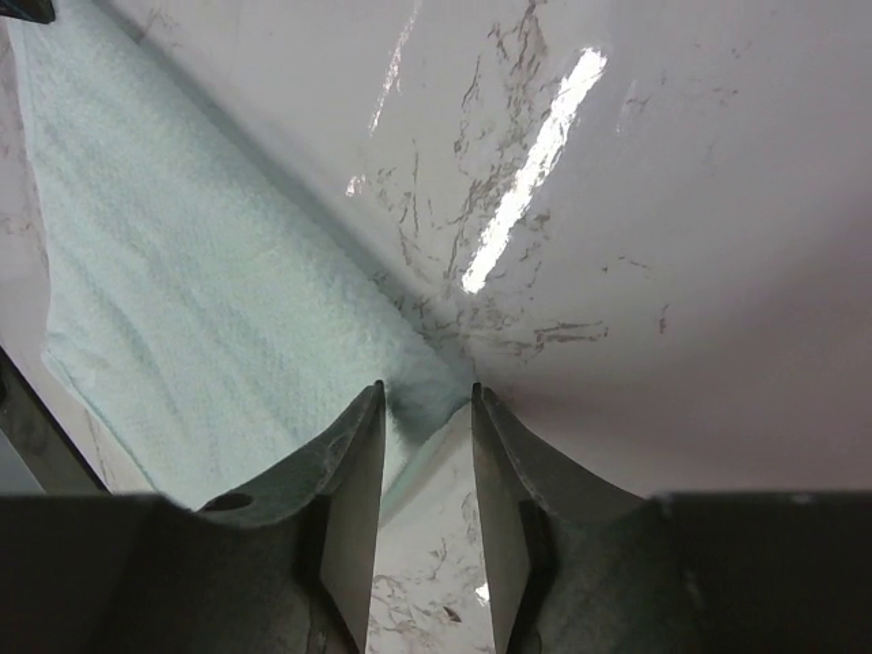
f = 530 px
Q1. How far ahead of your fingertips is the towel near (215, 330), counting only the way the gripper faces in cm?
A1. around 5.3 centimetres

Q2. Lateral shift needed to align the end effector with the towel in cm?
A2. left by 8.2 centimetres

